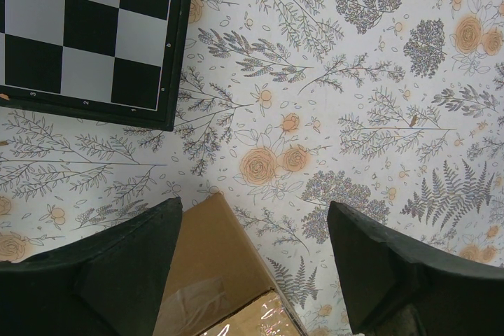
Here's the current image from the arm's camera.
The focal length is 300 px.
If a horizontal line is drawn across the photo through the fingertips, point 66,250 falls below it.
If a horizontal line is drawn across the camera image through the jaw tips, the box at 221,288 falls below it.
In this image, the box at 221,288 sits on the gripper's left.
